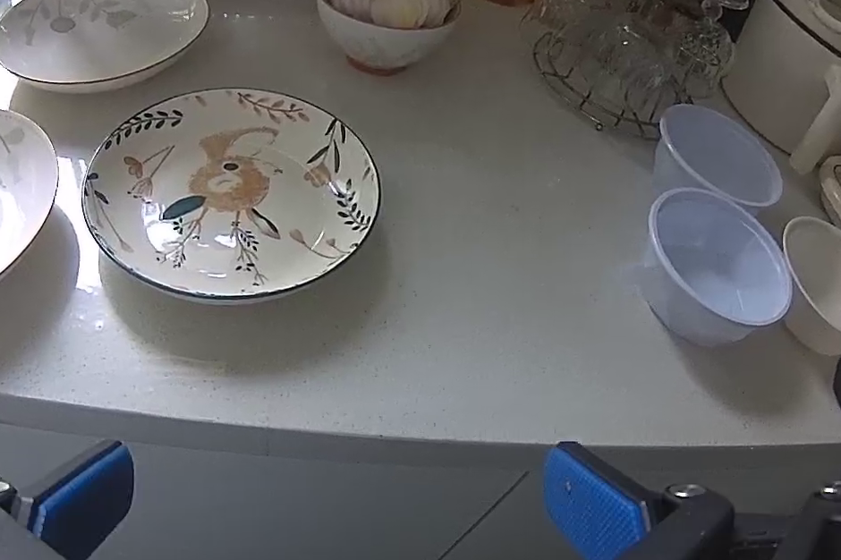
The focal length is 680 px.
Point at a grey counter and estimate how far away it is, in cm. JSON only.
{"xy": [432, 269], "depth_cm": 41.8}
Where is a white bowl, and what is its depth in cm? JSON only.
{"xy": [836, 284], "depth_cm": 44.3}
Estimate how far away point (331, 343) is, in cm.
37.7
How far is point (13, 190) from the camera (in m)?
0.404
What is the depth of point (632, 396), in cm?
37.9
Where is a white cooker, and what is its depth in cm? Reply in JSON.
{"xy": [817, 46], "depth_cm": 47.4}
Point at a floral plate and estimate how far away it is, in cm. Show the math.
Location: (233, 193)
Opposite edges: (81, 194), (380, 194)
Size in pixels = 380 - 81 = 299 px
True size: about 18.3 cm
Depth = focal length * true size / size in pixels = 680 * 18.3 / 299 = 41.6 cm
